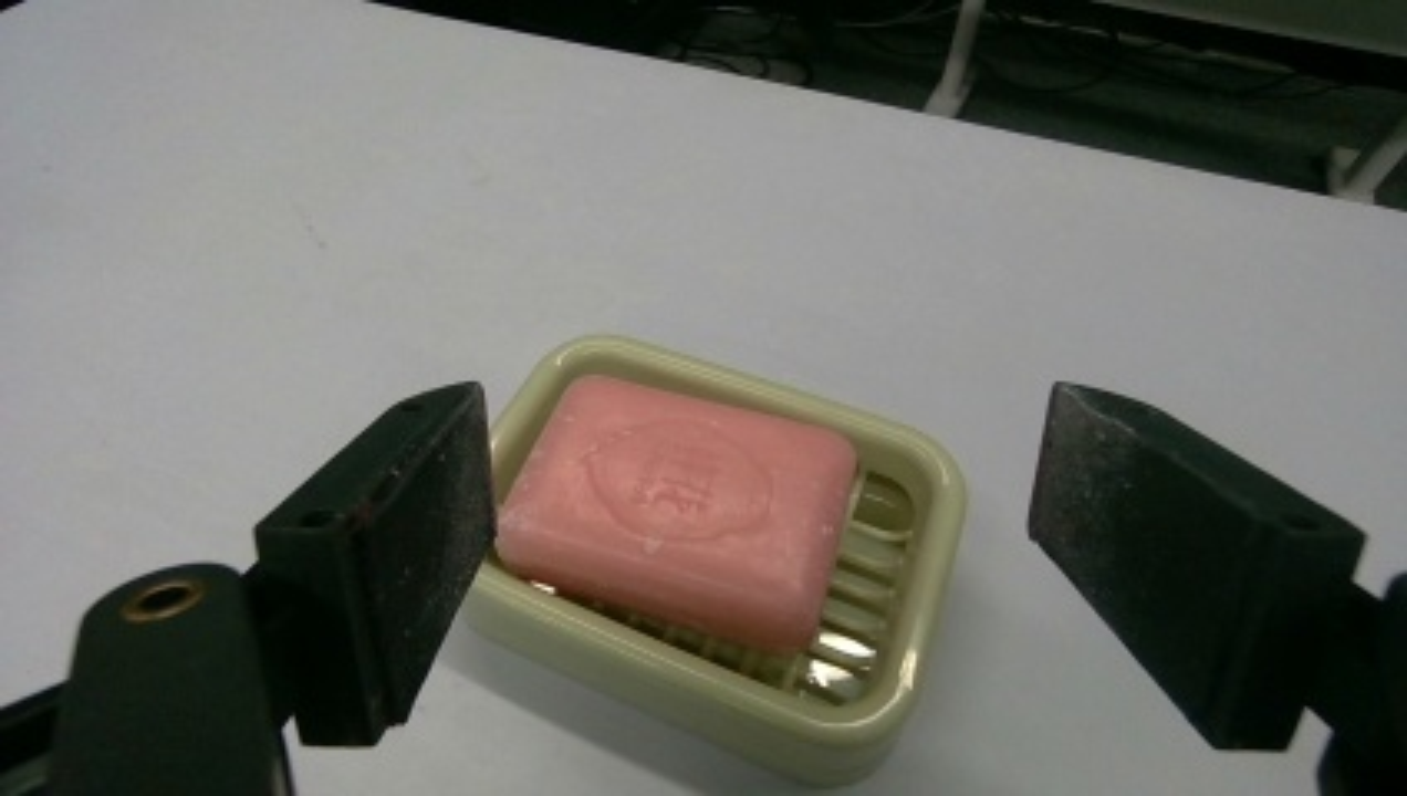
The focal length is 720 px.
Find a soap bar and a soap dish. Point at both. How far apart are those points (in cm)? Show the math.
Soap bar: at (675, 505), depth ≈ 16.4 cm
Soap dish: at (808, 708), depth ≈ 14.9 cm
Gap across the image ≈ 4.9 cm
Depth gap = 16.4 − 14.9 = 1.5 cm
Total distance = √(gap across the image² + depth gap²) = √(4.9² + 1.5²) = 5.1 cm
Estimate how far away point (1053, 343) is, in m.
0.250
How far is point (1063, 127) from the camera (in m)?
1.447
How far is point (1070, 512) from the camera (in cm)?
9.4
